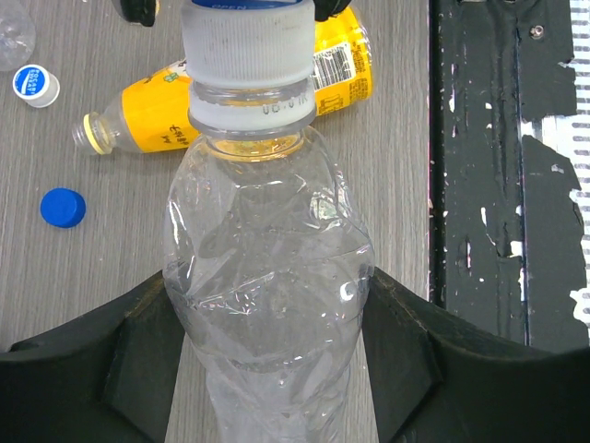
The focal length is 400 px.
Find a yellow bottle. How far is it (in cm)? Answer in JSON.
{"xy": [144, 125], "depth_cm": 27.0}
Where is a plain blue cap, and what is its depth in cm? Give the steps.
Pixel: (62, 207)
Endpoints: (41, 200), (84, 215)
Size in pixels = √((84 − 41)² + (215 − 200)²) = 46 px
True size ≈ 3.3 cm
Distance = focal length × true size ÷ size in pixels = 400 × 3.3 ÷ 46 = 28.7 cm
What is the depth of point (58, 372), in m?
0.061
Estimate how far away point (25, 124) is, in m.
0.321
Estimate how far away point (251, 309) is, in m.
0.108
